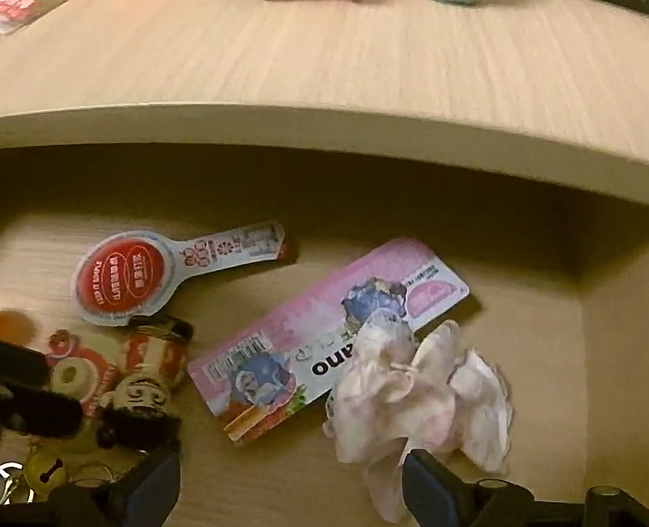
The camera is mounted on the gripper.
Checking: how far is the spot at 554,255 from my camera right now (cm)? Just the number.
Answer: 24.7
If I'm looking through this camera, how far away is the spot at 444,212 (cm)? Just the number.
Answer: 26.9
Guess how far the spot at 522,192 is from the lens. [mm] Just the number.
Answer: 272
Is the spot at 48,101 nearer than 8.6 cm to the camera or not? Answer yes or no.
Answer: no
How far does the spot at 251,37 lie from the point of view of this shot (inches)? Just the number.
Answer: 7.4
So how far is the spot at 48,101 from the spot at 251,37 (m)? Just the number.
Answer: 0.086
